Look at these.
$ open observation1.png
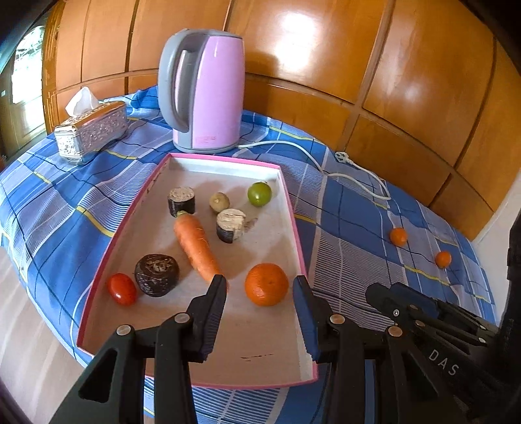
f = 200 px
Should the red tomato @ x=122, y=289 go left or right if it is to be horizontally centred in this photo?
Right.

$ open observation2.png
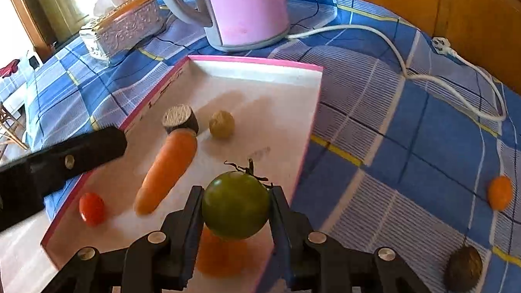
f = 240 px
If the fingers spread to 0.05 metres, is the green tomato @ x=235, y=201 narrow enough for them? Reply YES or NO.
YES.

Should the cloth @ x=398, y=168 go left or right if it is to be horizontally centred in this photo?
Left.

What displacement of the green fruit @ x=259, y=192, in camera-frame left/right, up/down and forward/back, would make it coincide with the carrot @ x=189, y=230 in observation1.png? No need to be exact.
0.07 metres to the left, 0.05 metres down and 0.07 metres back.

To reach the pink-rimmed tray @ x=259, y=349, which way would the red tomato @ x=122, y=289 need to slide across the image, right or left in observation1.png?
Right.

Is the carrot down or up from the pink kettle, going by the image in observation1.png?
Down.

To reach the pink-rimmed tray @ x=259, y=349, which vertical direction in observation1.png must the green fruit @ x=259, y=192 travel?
Down.

